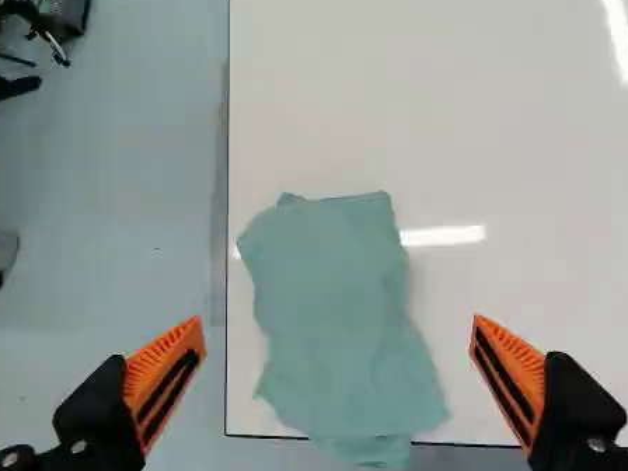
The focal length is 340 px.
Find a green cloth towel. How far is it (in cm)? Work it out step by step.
Position in the image: (349, 377)
Edges: (298, 197), (368, 464)
Apparent size = sqrt((368 - 298)**2 + (464 - 197)**2) = 276 px
Actual size ~ 24.8 cm
Depth = focal length * actual size / apparent size = 340 * 24.8 / 276 = 30.6 cm
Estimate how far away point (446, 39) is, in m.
0.353
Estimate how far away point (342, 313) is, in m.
0.299
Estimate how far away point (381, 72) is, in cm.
36.9
